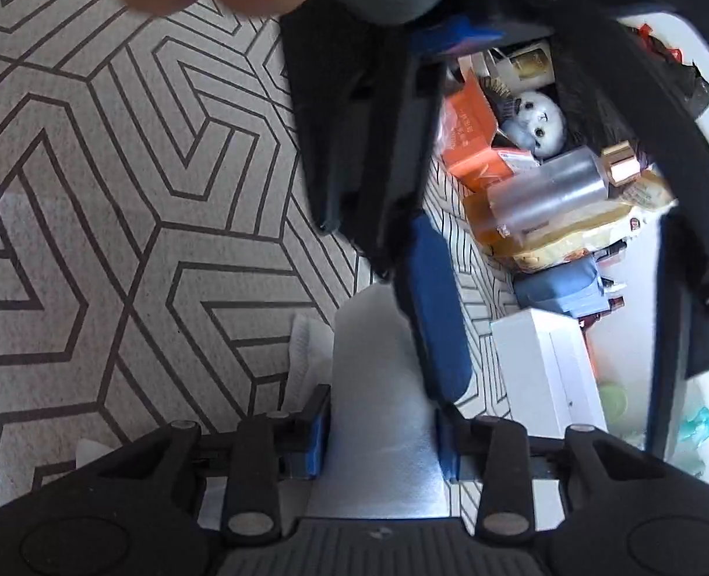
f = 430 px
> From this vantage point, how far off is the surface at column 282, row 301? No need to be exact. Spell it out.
One hundred thirty-eight millimetres
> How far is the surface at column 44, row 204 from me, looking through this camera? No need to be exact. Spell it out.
Eighty millimetres
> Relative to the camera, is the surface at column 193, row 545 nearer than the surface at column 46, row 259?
Yes
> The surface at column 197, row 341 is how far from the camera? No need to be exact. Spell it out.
One hundred six millimetres
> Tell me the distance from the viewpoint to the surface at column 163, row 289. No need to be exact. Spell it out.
One hundred two millimetres
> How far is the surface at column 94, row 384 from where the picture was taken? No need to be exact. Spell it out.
Seventy-nine millimetres
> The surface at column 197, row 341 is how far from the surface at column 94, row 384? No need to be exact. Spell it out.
Thirty-two millimetres
